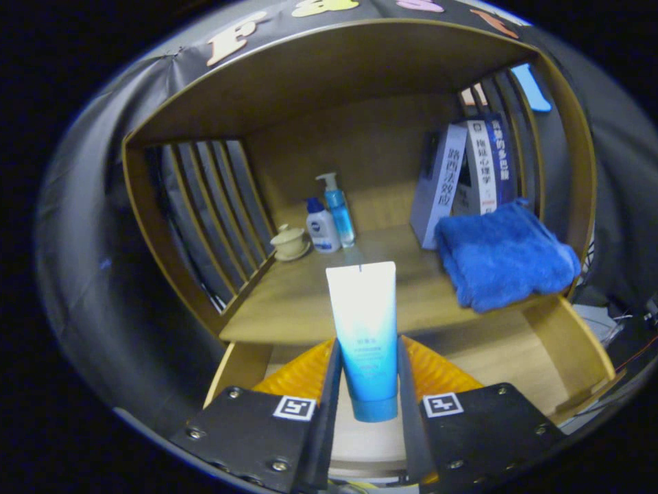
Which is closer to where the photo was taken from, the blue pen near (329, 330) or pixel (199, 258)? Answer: No blue pen in view, so I can't say.
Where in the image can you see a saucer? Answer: (294, 257)
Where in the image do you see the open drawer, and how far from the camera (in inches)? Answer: (528, 363), 7.3 in
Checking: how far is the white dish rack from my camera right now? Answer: This photo doesn't show any white dish rack.
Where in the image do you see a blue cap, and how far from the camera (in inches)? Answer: (314, 206), 18.0 in
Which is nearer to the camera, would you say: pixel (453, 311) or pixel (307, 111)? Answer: pixel (453, 311)
